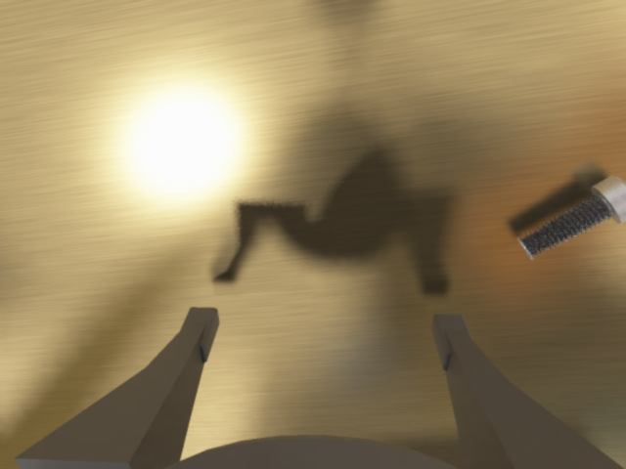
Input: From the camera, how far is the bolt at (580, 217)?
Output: 116 mm
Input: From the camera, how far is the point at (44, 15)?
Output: 107 mm
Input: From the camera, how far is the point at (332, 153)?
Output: 120 mm
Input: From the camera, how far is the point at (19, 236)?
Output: 142 mm
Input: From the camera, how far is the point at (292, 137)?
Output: 118 mm
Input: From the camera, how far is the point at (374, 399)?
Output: 169 mm
